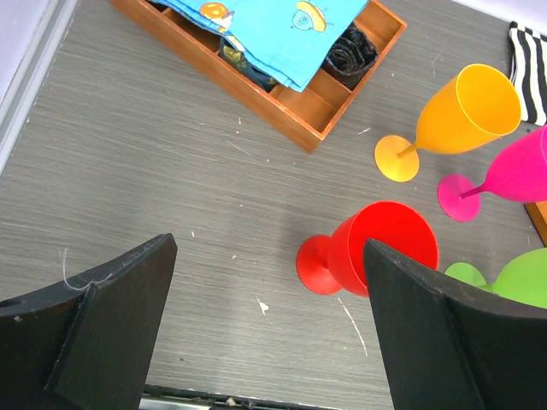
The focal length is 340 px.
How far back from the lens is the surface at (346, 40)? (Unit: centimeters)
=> 47.1 centimeters
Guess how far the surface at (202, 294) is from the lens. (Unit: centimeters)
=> 38.7 centimeters
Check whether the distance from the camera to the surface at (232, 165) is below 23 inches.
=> yes
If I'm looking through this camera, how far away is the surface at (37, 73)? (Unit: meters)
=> 0.410 meters
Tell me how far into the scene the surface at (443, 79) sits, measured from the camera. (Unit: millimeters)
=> 562 millimeters
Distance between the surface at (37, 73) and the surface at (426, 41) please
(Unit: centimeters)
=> 59.7 centimeters
